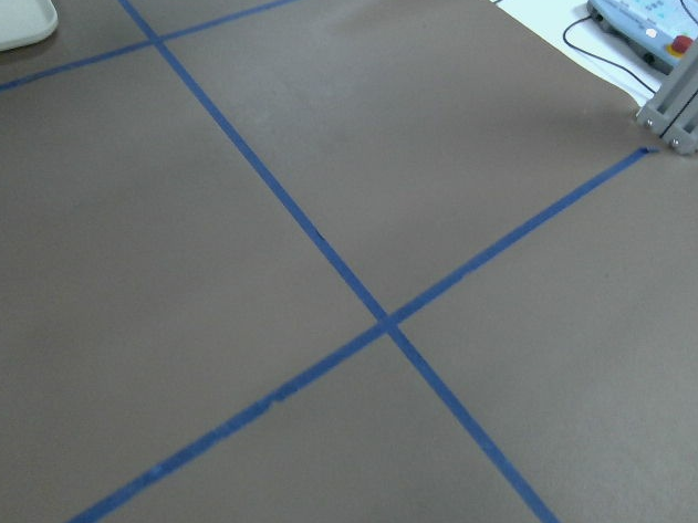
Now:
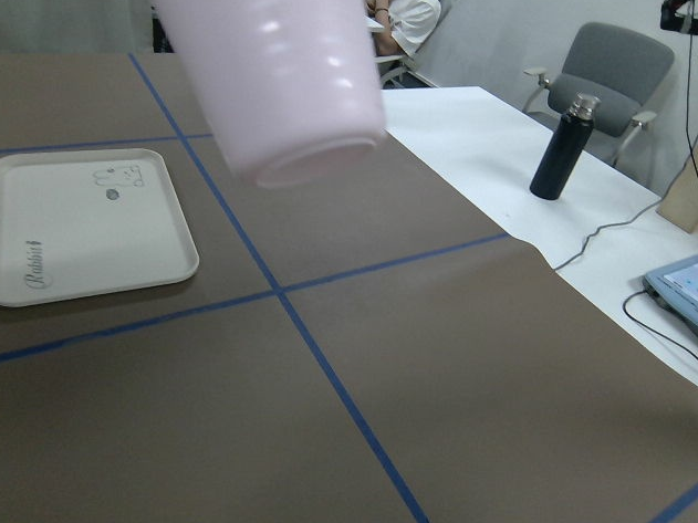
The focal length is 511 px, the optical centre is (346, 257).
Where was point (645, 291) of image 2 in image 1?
[589, 17]
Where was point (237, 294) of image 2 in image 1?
[107, 48]
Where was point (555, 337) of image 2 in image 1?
[470, 56]
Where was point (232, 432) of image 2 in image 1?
[110, 177]
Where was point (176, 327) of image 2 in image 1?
[40, 87]
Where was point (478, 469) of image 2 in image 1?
[373, 183]
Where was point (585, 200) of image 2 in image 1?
out of view
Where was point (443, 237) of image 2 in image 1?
out of view
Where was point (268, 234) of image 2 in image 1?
out of view
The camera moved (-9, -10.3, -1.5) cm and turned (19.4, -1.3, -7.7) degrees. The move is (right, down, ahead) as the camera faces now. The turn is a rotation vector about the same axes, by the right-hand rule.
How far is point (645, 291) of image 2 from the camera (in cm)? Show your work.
In image 1: (589, 17)
Lens distortion: small
With the camera's turn undone = (589, 17) rotated by (-19.4, 1.3, 7.7) degrees = (600, 235)
Parallax in y = 235 − 291 = -56 px
Pixels from centre = 235 − 257 = -22 px
Depth = (focal length × move down − pixels from centre × move ahead) ÷ parallax = (511 × (-10.3) − (-22) × (-1.5)) ÷ (-56) = (-5263.3 − 33) ÷ (-56) = -5296.3 ÷ (-56) = 94.6 cm
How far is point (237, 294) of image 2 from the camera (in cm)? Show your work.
In image 1: (107, 48)
Lens distortion: small
With the camera's turn undone = (107, 48) rotated by (-19.4, 1.3, 7.7) degrees = (156, 206)
Parallax in y = 206 − 294 = -88 px
Pixels from centre = 206 − 257 = -51 px
Depth = (focal length × move down − pixels from centre × move ahead) ÷ parallax = (511 × (-10.3) − (-51) × (-1.5)) ÷ (-88) = (-5263.3 − 76.5) ÷ (-88) = -5339.8 ÷ (-88) = 60.7 cm
